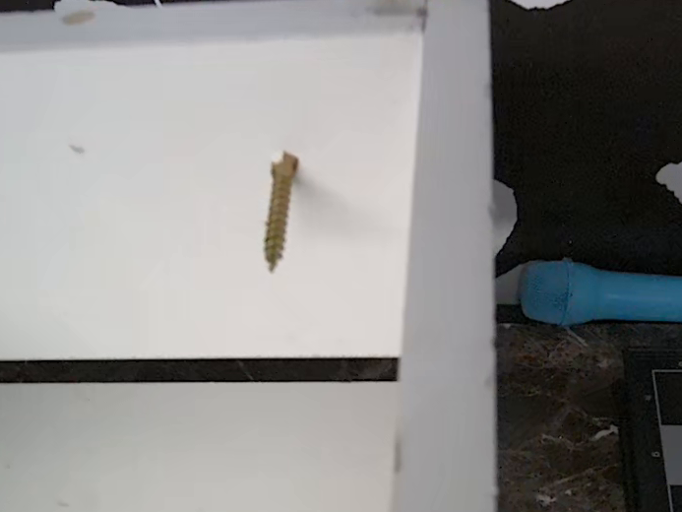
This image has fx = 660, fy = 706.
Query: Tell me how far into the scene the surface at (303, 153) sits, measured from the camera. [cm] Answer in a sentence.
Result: The surface at (303, 153) appears at a camera distance of 14.2 cm.
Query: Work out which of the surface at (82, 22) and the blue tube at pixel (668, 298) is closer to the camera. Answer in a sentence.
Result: Comparing the surface at (82, 22) with the blue tube at pixel (668, 298), the nearer to the camera is the surface at (82, 22).
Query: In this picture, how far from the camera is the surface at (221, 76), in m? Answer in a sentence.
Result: The surface at (221, 76) appears at a camera distance of 0.135 m.
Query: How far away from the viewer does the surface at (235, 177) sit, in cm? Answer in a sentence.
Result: The surface at (235, 177) is at a depth of 14.8 cm.
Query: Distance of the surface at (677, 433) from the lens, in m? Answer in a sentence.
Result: The camera is separated from the surface at (677, 433) by 0.383 m.
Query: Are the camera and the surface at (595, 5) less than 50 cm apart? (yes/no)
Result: yes
